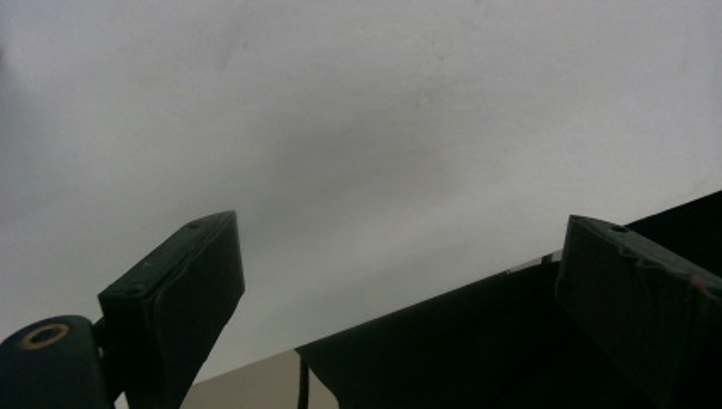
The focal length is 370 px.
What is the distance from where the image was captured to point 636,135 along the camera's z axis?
139 millimetres

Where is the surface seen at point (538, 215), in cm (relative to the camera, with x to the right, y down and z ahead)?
(7.1, 0.4, 14.8)

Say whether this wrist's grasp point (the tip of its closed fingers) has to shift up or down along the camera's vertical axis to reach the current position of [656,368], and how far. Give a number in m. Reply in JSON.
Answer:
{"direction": "down", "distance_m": 0.022}

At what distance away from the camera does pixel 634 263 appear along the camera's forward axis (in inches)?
2.75

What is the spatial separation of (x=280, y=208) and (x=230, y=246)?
48 millimetres

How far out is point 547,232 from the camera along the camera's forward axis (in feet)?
0.497

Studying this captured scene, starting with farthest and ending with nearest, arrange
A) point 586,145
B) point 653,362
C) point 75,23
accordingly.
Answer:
point 586,145, point 75,23, point 653,362

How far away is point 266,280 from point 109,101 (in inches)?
3.31

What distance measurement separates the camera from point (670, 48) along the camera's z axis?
12.8 cm

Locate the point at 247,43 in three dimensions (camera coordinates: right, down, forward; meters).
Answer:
(-0.036, -0.052, 0.118)

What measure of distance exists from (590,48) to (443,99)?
53mm

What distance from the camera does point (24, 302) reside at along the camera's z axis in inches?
5.75

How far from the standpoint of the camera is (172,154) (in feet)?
0.423

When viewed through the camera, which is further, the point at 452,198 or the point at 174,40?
the point at 452,198

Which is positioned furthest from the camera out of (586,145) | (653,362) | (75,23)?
(586,145)

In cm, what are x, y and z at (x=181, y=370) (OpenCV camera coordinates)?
(-3.3, 3.0, 6.7)

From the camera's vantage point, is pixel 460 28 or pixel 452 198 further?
pixel 452 198

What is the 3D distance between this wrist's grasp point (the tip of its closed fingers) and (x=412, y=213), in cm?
3.3

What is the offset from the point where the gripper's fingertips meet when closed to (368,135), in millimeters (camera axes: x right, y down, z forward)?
(-7, -32, 18)

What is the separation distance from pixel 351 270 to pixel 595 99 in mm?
111

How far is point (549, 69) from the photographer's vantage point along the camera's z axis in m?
0.128

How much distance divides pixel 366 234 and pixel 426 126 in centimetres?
4.7

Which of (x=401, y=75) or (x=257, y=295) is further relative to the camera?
(x=257, y=295)

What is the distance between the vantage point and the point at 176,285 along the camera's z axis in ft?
0.212

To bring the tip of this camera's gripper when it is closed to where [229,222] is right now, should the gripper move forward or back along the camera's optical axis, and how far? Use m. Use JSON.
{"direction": "back", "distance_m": 0.022}

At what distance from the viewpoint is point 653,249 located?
2.88 inches

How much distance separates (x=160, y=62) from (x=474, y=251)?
0.437 feet
